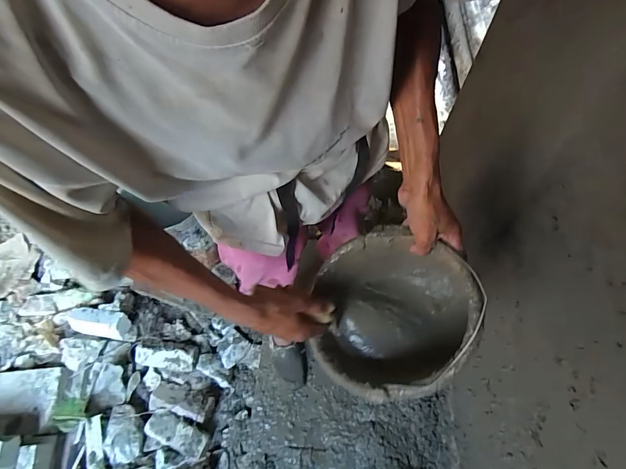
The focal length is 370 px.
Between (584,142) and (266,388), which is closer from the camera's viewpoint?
(584,142)

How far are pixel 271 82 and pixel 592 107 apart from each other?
0.577m

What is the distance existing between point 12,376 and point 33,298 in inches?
11.72

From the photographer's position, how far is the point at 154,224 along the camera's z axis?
1.514ft

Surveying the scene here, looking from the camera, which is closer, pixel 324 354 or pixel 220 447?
pixel 324 354

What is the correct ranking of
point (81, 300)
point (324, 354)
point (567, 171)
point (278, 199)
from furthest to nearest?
point (81, 300)
point (567, 171)
point (324, 354)
point (278, 199)

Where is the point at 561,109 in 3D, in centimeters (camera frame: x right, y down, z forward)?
(44.0, -22.2, 65.9)

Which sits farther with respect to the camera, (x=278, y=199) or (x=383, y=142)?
(x=383, y=142)

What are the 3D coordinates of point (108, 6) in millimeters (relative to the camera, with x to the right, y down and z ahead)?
(-102, -114, 186)

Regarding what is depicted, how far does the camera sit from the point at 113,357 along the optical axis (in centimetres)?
135.2

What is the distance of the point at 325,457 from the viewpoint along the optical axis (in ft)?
3.801

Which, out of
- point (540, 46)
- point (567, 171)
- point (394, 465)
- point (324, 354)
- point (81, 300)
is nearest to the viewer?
point (324, 354)

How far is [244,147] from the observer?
13.18 inches

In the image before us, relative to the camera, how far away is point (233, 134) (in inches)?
12.22

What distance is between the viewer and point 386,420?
117.5 cm

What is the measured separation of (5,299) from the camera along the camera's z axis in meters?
1.470

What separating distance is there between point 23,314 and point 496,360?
1641 millimetres

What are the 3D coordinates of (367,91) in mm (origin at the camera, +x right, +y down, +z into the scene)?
(55, -145, 377)

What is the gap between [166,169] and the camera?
1.105ft

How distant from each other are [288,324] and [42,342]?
130.4 centimetres

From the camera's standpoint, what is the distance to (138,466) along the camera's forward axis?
3.843 ft

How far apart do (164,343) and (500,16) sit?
4.664 feet

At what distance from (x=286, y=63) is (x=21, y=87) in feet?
0.494
